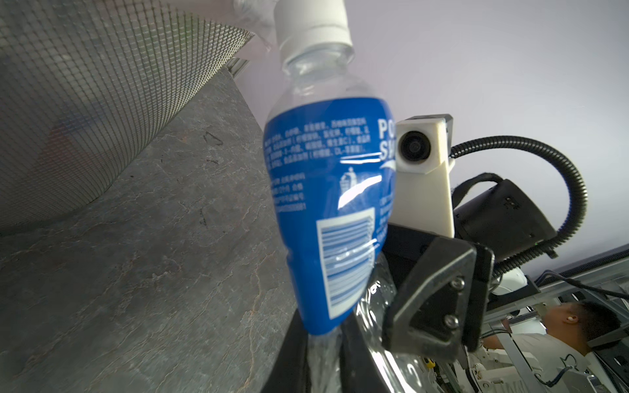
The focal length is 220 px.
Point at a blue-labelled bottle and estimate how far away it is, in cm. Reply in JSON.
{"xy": [330, 124], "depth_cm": 6.0}
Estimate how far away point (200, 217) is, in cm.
36.2
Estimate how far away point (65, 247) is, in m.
0.219
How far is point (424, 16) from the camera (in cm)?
60.1
